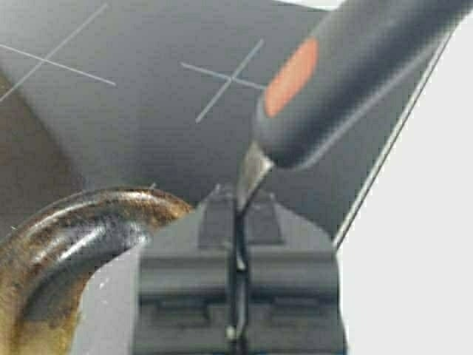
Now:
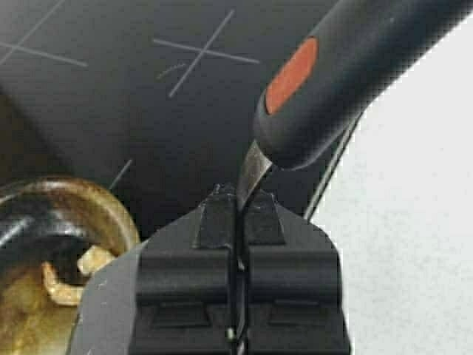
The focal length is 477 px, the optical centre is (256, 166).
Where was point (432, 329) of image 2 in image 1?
out of view
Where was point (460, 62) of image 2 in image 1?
out of view
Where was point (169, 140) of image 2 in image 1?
[193, 167]
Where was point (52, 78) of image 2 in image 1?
[79, 94]
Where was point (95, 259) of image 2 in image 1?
hidden
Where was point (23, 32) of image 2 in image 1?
[53, 45]
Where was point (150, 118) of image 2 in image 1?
[175, 142]
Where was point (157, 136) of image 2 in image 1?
[182, 161]
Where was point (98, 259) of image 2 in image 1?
hidden
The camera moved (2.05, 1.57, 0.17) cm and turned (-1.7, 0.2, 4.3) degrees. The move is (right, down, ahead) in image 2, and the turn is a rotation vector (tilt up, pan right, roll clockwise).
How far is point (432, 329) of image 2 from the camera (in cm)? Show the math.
In image 1: out of view, so can't triangulate
Depth ~ 29.3 cm
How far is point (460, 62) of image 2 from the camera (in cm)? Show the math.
In image 1: out of view, so can't triangulate
Depth ~ 41.2 cm
